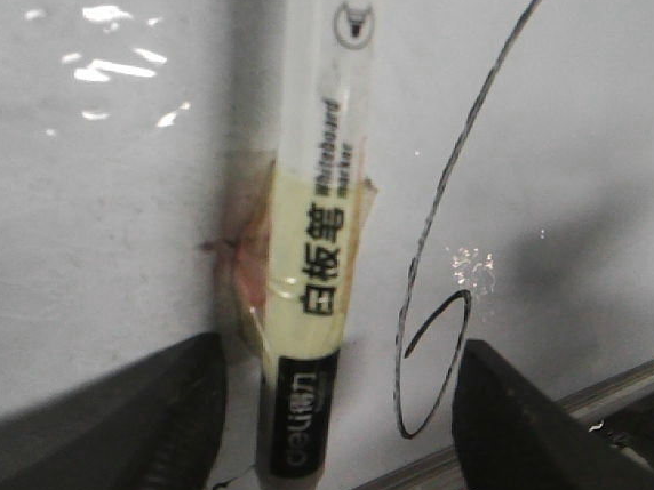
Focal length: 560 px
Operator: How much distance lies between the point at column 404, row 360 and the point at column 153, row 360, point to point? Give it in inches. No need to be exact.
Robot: 3 in
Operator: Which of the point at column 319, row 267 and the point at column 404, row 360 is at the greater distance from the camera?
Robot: the point at column 404, row 360
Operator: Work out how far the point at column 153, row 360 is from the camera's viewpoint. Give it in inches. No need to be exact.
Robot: 4 in
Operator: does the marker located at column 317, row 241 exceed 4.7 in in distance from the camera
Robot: no
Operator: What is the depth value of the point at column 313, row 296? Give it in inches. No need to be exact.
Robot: 3 in
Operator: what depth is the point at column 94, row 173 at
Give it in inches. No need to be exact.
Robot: 3 in
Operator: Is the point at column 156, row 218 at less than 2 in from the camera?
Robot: no
